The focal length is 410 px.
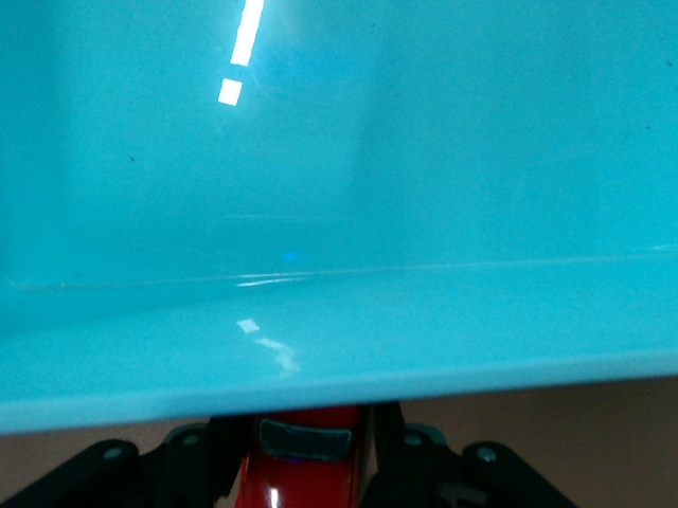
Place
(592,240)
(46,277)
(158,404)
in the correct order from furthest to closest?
(592,240) → (46,277) → (158,404)

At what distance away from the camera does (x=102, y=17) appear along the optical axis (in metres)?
0.149

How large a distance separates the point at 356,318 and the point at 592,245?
11.7 cm

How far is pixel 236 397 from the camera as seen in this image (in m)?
0.065

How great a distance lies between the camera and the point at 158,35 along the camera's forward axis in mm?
152

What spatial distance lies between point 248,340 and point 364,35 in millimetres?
124

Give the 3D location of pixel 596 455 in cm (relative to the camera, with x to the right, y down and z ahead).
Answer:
(11.2, 8.8, 17.9)

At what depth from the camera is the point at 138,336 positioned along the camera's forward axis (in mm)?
105

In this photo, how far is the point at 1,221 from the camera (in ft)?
0.482

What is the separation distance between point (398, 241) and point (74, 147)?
0.127 meters

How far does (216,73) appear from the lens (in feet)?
0.505

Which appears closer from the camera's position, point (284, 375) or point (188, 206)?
point (284, 375)

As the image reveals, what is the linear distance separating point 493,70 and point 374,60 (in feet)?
0.158

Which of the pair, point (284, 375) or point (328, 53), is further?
point (328, 53)

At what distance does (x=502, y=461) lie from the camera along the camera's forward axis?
0.103 meters

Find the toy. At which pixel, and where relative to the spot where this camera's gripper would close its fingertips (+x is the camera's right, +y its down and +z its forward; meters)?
(307, 467), offset (0.000, 0.006, -0.038)

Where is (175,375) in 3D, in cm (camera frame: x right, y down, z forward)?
(-2.9, 2.1, 7.1)

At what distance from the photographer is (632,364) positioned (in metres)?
0.076
